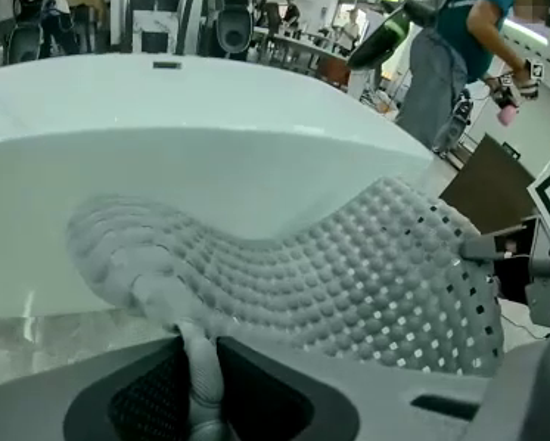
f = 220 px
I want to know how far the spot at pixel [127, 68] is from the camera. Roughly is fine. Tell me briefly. I'd estimate 583 millimetres.
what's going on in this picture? a gripper's camera looks at a bumpy grey mat with square holes draped against a big smooth white tub-like thing, with people and equipment in a room behind it.
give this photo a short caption gripper holding a bumpy mat
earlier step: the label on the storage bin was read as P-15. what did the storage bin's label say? the bin's label said P-15.
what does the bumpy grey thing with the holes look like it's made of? it looks like soft rubber or plastic.
